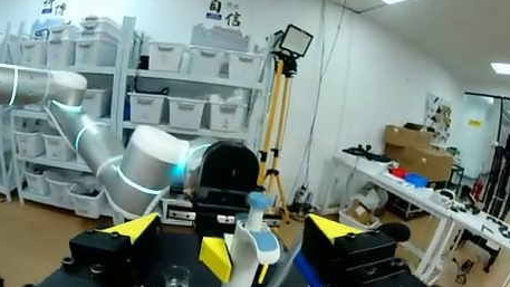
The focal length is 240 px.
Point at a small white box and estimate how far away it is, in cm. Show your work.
Location: (186, 112)
Endpoints: (170, 111), (201, 115)
Size in the image = sqrt((201 - 170)**2 + (115 - 111)**2) = 31 px
Physical size ~ 23.8 cm
Distance = focal length * physical size / size in the image = 240 * 23.8 / 31 = 184.3 cm
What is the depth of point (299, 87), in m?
2.548
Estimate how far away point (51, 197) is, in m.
1.726
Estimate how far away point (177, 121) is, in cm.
176.4
